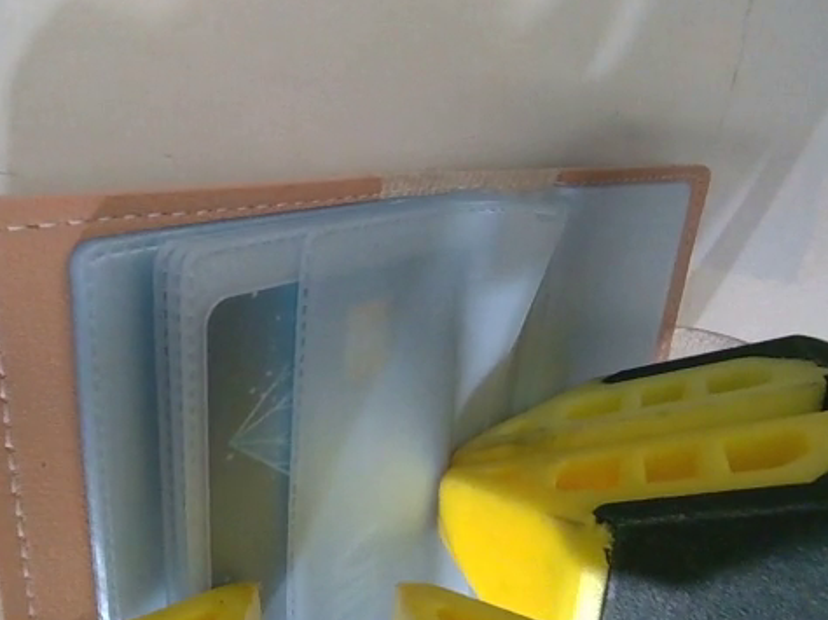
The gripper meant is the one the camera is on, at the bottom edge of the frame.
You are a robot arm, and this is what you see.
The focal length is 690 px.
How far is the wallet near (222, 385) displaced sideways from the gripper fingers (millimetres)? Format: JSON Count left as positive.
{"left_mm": 13}
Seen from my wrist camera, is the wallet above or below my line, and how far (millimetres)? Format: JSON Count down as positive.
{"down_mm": -33}
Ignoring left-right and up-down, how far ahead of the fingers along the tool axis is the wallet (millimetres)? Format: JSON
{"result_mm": 6}
